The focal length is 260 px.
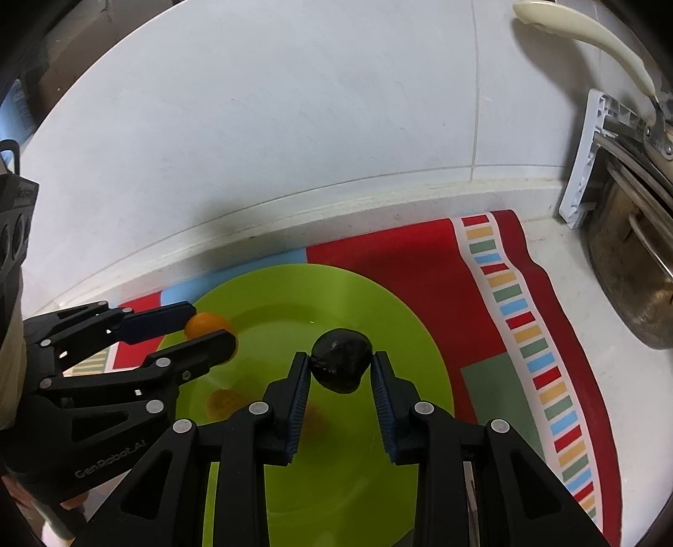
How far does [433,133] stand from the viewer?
16.5 cm

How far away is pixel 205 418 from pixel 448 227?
241mm

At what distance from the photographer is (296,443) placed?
7.2 centimetres

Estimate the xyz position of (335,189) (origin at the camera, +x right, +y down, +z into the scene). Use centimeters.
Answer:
(-0.4, -7.9, 19.6)

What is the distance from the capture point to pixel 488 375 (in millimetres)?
142

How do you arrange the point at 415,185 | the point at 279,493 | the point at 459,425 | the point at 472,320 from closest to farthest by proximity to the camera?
the point at 459,425 → the point at 279,493 → the point at 472,320 → the point at 415,185

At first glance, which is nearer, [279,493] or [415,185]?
[279,493]

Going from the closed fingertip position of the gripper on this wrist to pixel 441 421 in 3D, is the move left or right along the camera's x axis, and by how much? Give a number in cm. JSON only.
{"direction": "right", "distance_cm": 2.9}

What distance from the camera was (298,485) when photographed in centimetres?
11.7

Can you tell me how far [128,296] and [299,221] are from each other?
217 mm

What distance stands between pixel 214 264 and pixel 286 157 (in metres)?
0.114

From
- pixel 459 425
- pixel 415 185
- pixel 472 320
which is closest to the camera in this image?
pixel 459 425

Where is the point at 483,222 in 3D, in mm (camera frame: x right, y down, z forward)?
(126, -59, 197)

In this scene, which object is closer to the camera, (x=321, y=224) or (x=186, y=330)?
(x=186, y=330)

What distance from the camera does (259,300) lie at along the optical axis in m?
0.192

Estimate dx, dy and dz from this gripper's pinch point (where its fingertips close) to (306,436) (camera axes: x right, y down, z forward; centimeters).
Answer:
(-2.1, 5.1, 0.6)

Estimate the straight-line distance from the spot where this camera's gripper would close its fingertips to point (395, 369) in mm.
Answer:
35

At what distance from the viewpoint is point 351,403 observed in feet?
0.470

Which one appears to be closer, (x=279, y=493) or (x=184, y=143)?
(x=279, y=493)

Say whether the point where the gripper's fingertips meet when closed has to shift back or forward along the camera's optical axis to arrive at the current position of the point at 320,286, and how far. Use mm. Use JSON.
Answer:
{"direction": "forward", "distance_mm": 58}

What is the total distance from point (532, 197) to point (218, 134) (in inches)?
11.29

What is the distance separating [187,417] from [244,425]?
12.9cm

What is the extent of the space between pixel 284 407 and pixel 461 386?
0.116 m

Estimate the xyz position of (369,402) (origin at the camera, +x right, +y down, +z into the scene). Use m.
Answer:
(0.017, 0.066, 0.141)

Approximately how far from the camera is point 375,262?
201 mm

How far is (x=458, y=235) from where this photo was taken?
199 millimetres

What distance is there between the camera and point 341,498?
107 mm
